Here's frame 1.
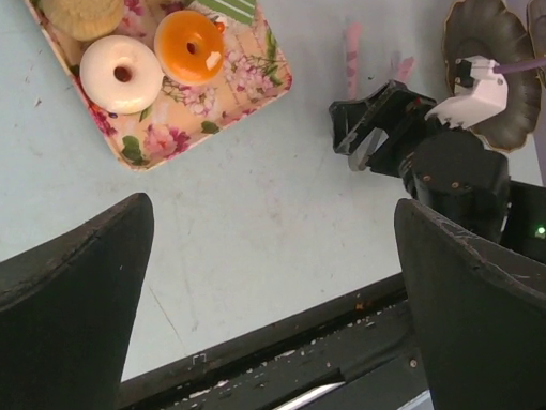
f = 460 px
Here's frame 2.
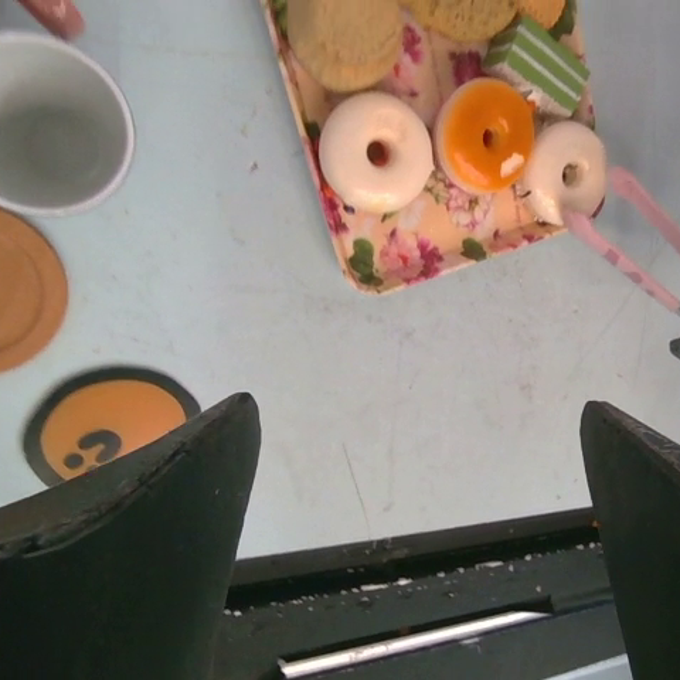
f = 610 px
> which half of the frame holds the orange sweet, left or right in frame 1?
left
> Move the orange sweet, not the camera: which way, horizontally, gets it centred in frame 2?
left
